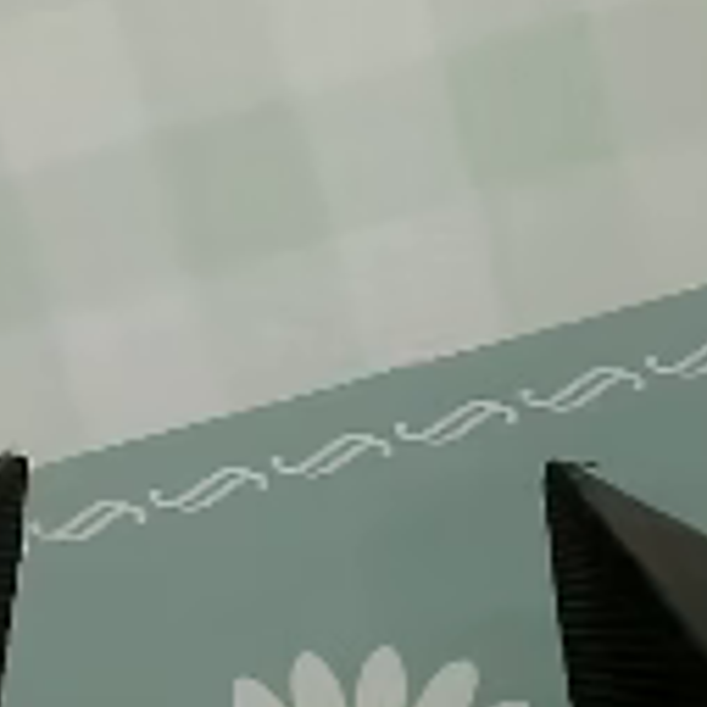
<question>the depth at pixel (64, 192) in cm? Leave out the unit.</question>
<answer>34.7</answer>
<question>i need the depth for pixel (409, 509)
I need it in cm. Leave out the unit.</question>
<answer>36.5</answer>
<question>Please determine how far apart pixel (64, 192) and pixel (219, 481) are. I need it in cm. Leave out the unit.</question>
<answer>8.8</answer>
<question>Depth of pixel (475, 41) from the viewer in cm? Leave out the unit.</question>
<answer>34.0</answer>
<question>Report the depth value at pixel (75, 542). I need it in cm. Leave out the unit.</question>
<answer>36.6</answer>
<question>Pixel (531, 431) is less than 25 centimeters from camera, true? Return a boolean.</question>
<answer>false</answer>
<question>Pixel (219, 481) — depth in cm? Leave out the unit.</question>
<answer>36.3</answer>
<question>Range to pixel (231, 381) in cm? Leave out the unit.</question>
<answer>35.8</answer>
